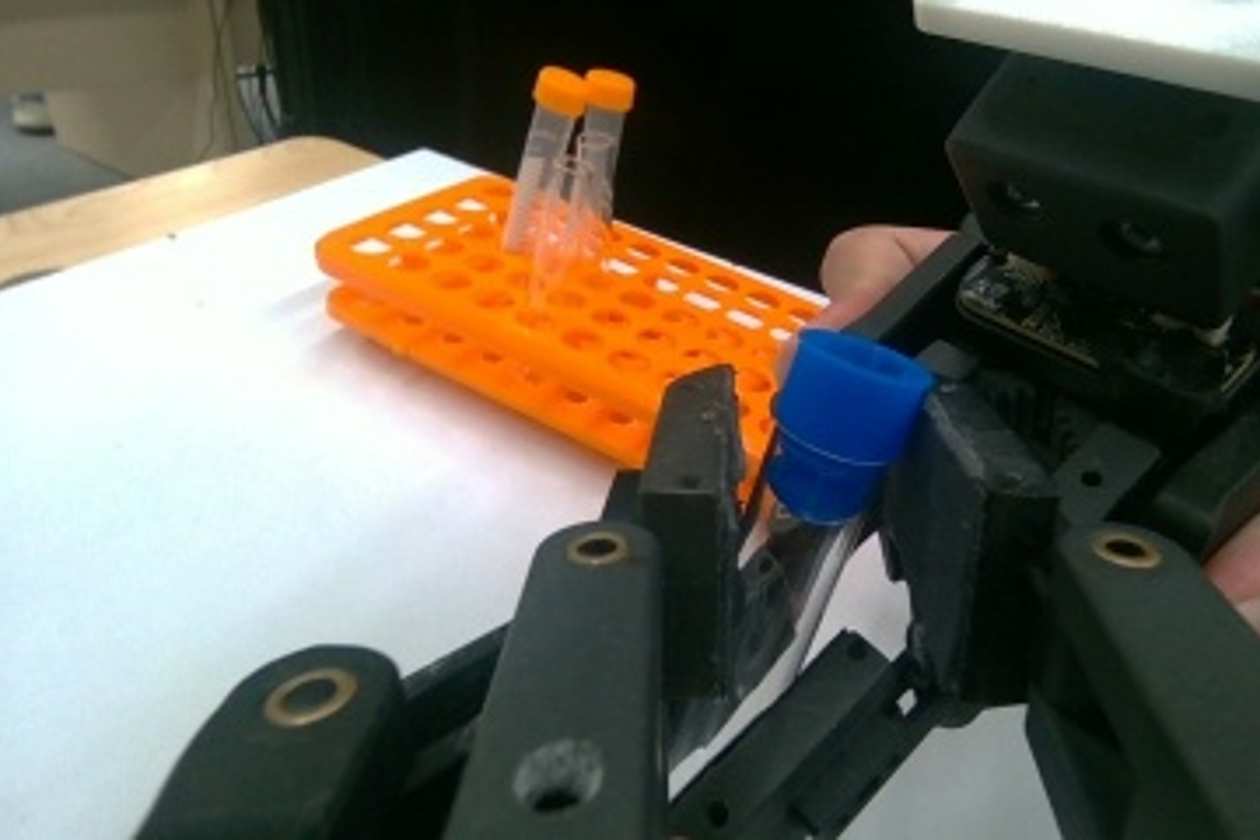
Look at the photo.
Quick one: depth of the orange cap @ (558,85)?
[A] 30.6 centimeters [B] 6.8 centimeters [C] 14.4 centimeters [D] 3.2 centimeters
Answer: A
Judging by the image, how wide do you think the blue cap @ (852,397) is?
[A] 3.6 centimeters [B] 1.6 centimeters [C] 7.8 centimeters
Answer: B
What's the distance from my viewpoint to the blue cap @ (852,397)?
[A] 14.0 centimeters [B] 22.6 centimeters [C] 8.7 centimeters
Answer: C
Estimate the camera's range to the orange rack.
[A] 33.8 centimeters [B] 65.3 centimeters [C] 17.5 centimeters [D] 9.1 centimeters
Answer: A
